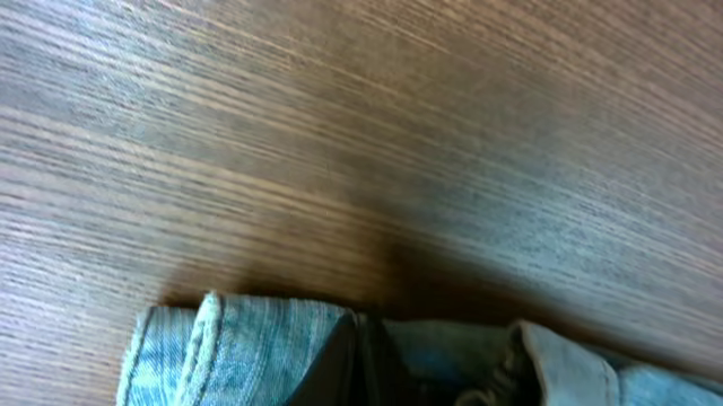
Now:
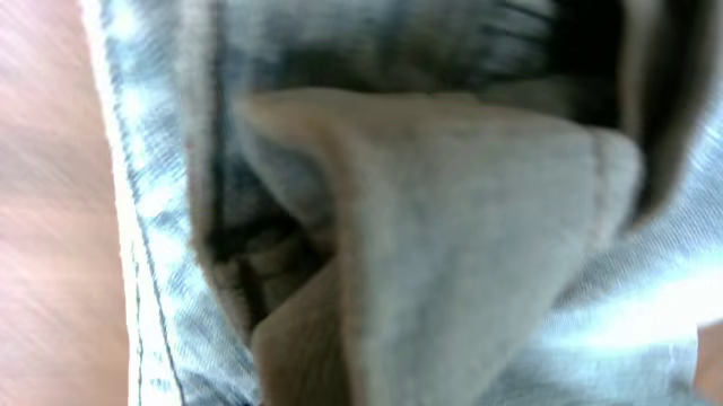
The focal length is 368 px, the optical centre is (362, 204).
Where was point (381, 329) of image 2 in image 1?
moved
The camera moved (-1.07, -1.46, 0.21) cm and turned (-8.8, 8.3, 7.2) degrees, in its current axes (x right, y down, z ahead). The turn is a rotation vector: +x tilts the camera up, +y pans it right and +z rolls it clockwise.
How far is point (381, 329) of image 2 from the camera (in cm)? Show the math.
In image 1: it moved, so can't triangulate
Estimated depth ≈ 7.4 cm
